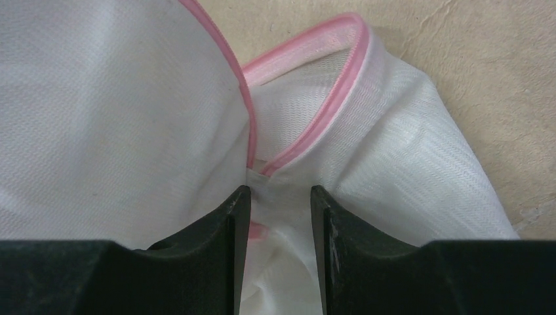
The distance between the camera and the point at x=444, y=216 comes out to 0.134 m.
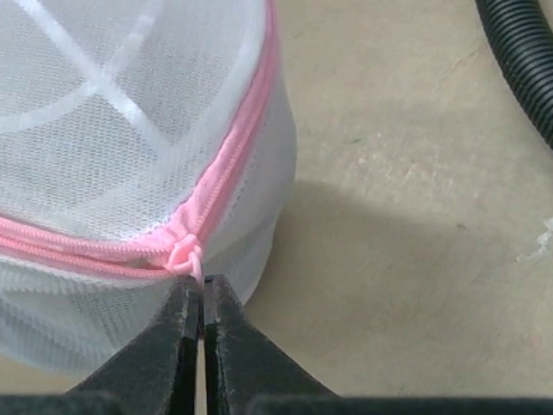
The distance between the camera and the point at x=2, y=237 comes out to 0.148 m.
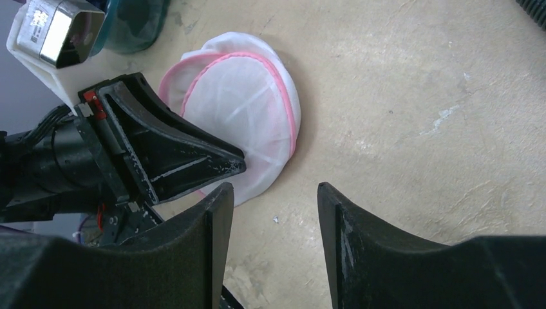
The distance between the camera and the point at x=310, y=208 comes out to 0.246 m.
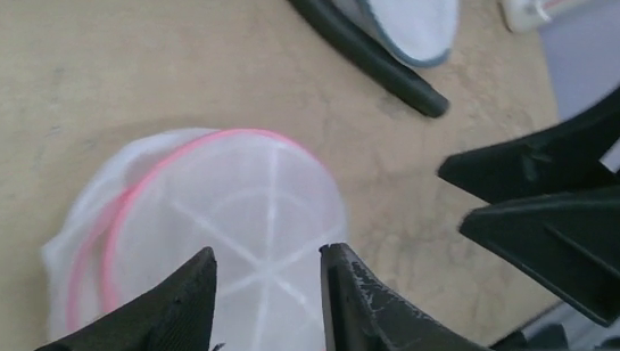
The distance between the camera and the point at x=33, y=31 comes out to 0.271 m.
